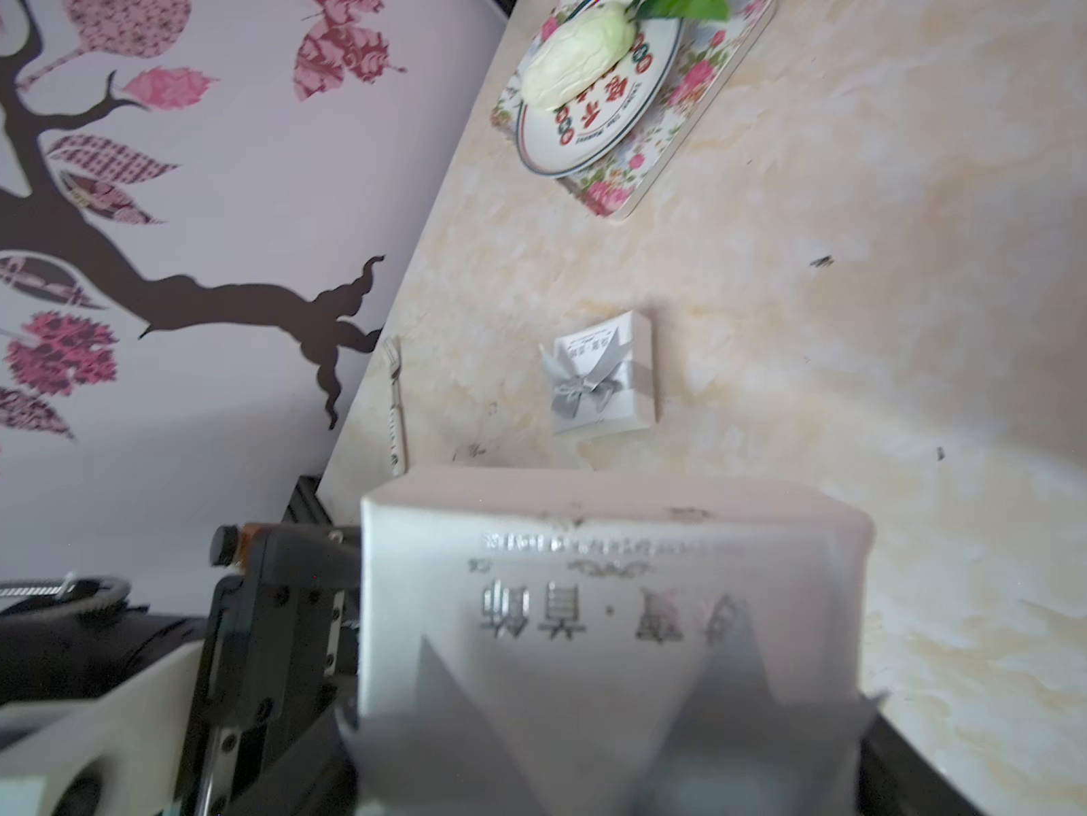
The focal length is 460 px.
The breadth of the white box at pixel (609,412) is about 0.07 m.
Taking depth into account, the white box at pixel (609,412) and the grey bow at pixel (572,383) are 0.04 m apart.
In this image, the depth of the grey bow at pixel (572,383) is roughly 0.33 m.
